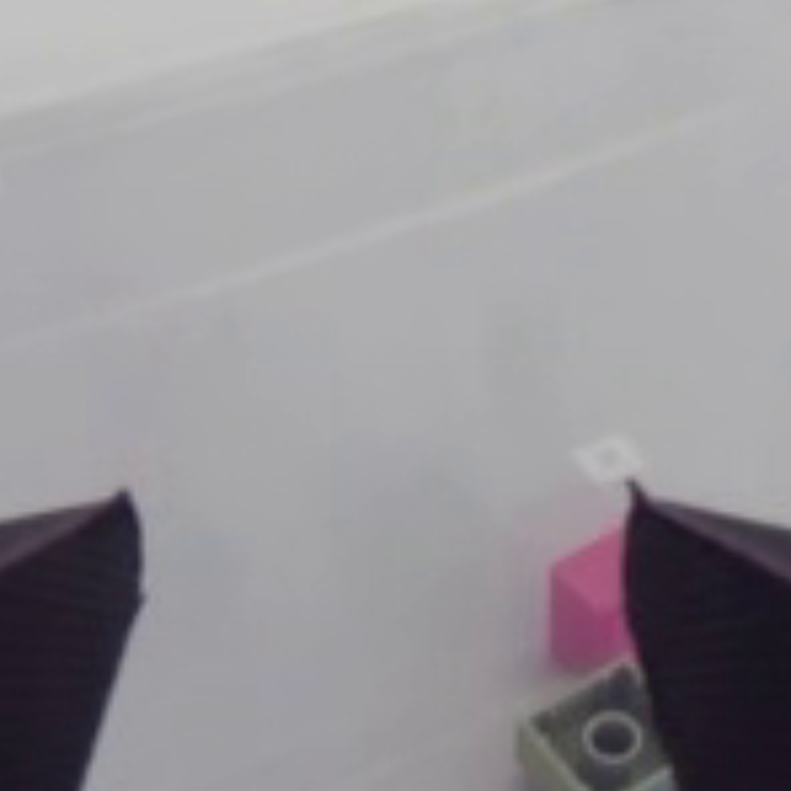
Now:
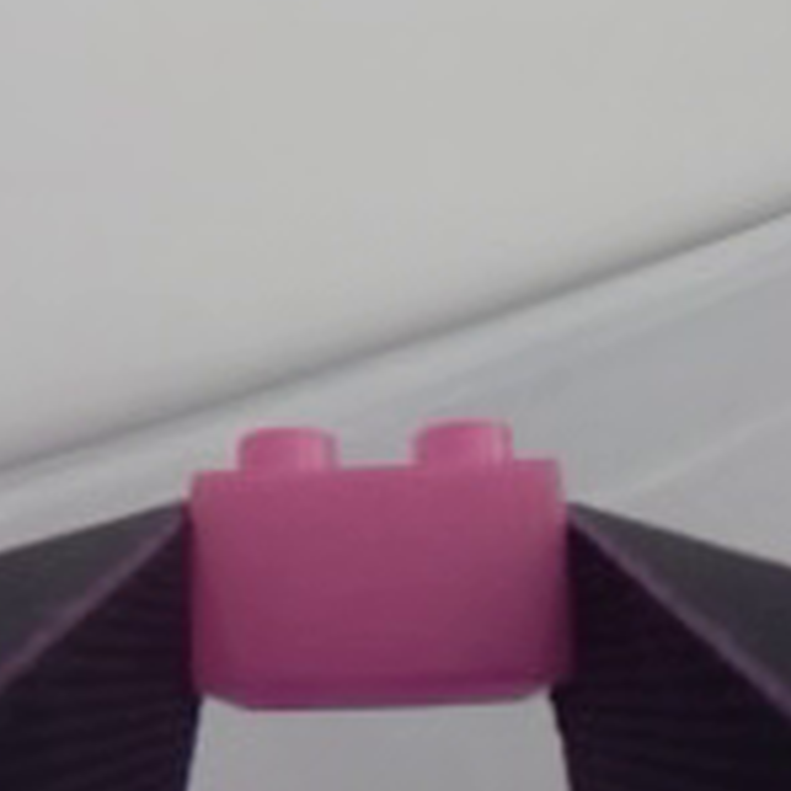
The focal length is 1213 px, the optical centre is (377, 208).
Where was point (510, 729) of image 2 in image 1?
[317, 491]
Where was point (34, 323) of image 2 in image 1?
out of view
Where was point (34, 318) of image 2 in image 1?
out of view
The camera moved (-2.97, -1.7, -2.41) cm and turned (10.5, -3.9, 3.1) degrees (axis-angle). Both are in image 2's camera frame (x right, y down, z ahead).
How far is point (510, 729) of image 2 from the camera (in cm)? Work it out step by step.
Match in image 1: (317, 491)
Lens distortion: too large to triangulate
Depth ≈ 35.1 cm
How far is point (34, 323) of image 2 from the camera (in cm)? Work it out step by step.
Match in image 1: out of view, so can't triangulate
Depth ≈ 50.9 cm
